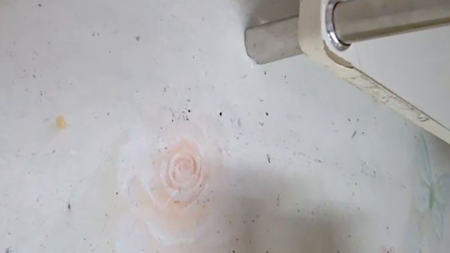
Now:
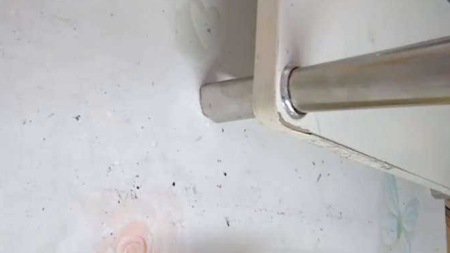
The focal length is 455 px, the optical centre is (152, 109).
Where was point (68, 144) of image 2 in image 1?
[129, 60]
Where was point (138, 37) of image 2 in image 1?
out of view
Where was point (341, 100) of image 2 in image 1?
[385, 26]
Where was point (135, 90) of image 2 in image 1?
[187, 22]
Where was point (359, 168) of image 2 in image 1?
[392, 133]
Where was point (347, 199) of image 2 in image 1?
[380, 160]
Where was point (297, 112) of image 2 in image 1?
[342, 43]
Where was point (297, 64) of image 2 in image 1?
out of view
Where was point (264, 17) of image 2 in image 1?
out of view
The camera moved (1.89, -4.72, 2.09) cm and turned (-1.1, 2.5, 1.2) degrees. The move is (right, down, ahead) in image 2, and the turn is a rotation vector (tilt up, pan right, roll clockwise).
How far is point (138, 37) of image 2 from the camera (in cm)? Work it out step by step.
Match in image 1: out of view, so can't triangulate
Depth ~ 27.7 cm
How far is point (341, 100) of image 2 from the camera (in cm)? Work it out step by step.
Match in image 1: (385, 26)
Lens distortion: small, but non-square pixels can throw off triangulation
Depth ~ 23.9 cm
